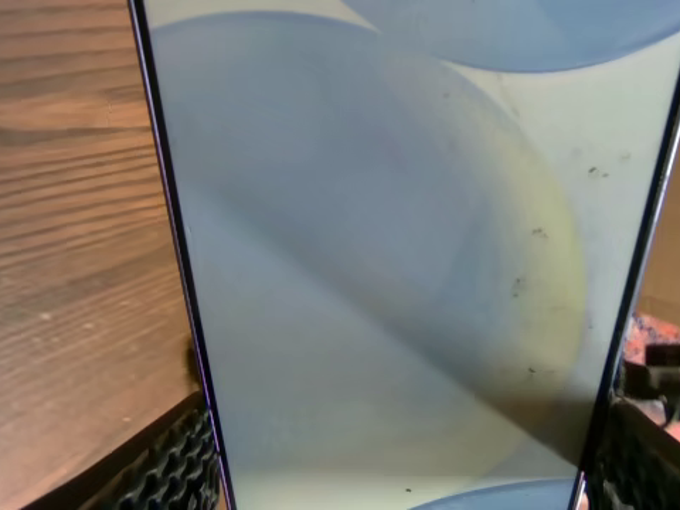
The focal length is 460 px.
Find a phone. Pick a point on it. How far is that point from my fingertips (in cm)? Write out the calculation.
Where the fingertips would meet: at (380, 418), depth ≈ 9.5 cm
Phone: at (417, 146), depth ≈ 6.7 cm
Forward = object depth - fingertip depth = 6.7 - 9.5 = -2.8 cm
Right of the fingertips ≈ 0.6 cm
Down from the fingertips ≈ -5.0 cm
Straight-line distance = √(forward² + right² + down²) = √((-2.8)² + 0.6² + (-5.0)²) = 5.8 cm
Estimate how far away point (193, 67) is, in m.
0.06
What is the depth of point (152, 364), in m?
0.23
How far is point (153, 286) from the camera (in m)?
0.22
